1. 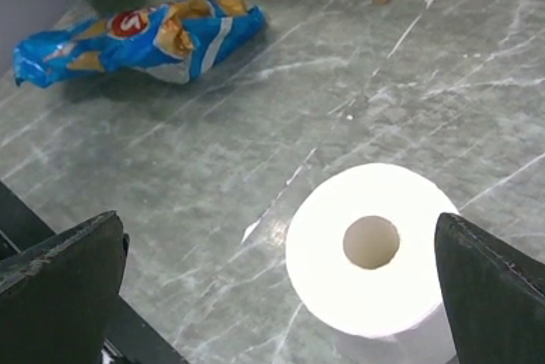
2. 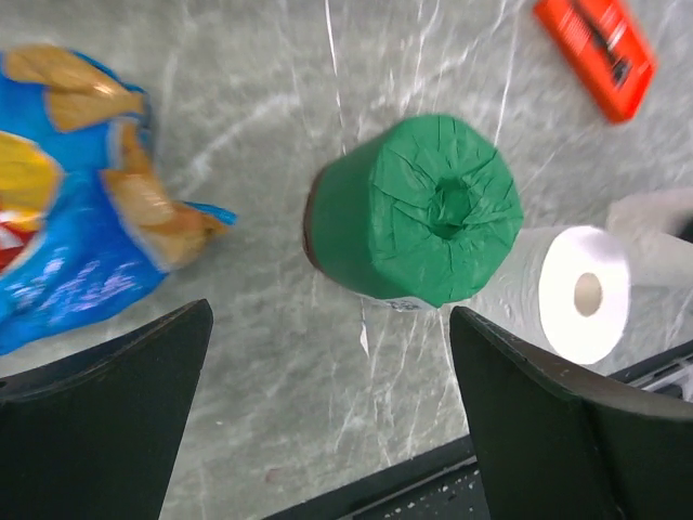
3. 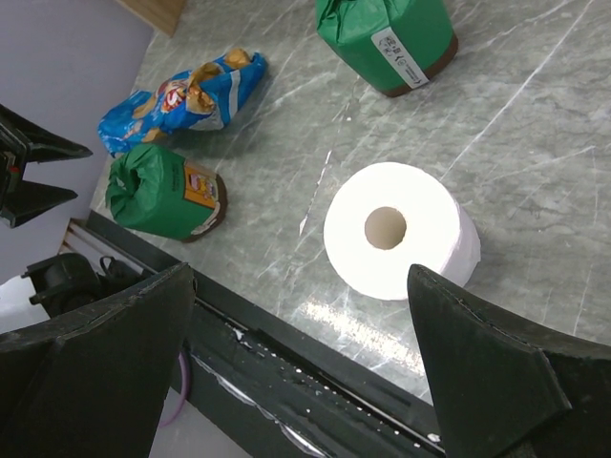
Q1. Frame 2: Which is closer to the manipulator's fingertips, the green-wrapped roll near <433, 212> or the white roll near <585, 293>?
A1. The green-wrapped roll

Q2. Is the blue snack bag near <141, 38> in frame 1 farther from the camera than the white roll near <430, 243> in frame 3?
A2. Yes

